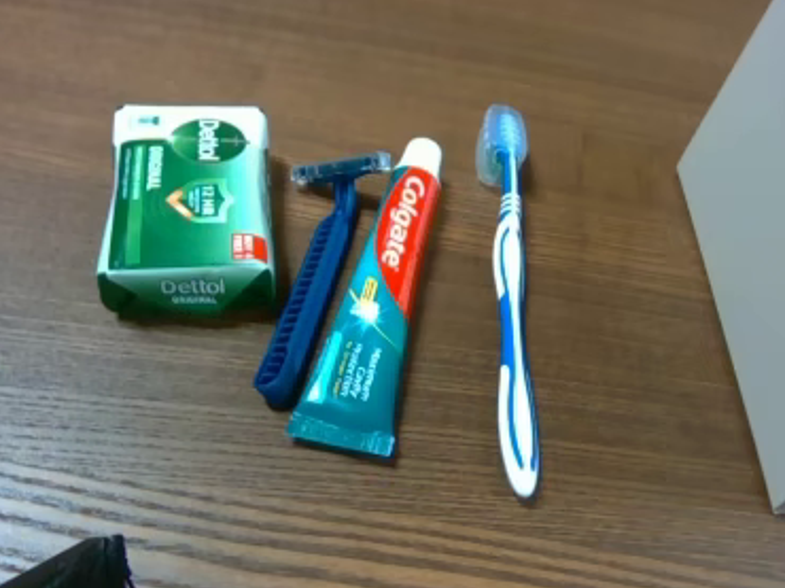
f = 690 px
If the blue razor at (281, 372) were nudged slightly to the right in the image, would the gap between it and the toothbrush at (501, 143) in the photo shrink?
Yes.
Suppose the toothbrush at (501, 143) and the toothpaste tube at (342, 421) swapped positions. From the camera's view, which side of the toothbrush at (501, 143) would the toothpaste tube at (342, 421) sit on, left or right?
Right.
Compared with the toothbrush at (501, 143), does the toothpaste tube at (342, 421) have more room between it and the photo's top edge?
Yes.
